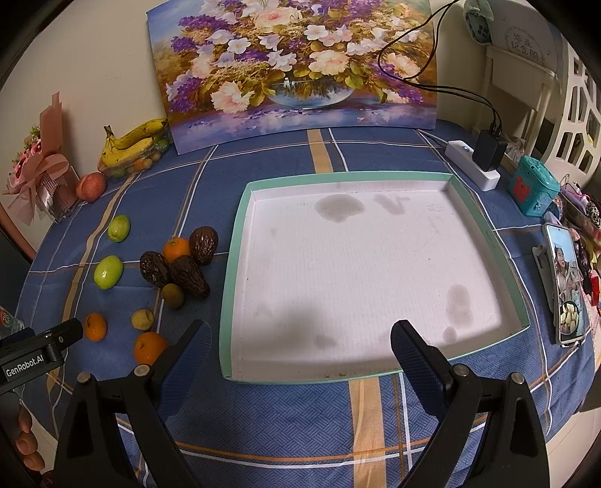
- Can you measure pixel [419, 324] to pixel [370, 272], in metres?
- 0.070m
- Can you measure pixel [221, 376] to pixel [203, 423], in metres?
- 0.050m
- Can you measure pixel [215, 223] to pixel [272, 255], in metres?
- 0.099m
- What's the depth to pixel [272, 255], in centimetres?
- 24.5cm
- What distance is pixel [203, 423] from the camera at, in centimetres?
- 14.9cm
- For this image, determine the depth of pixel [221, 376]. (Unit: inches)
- 7.0in
